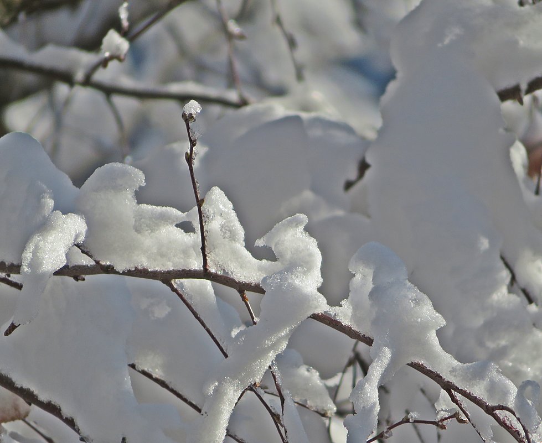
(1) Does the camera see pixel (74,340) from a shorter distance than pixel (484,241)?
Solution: yes
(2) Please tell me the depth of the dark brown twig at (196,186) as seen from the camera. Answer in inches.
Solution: That's 14.4 inches.
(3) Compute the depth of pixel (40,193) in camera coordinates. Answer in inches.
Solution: Maybe 14.9 inches.
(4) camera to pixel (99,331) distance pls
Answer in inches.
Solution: Somewhere near 16.4 inches.
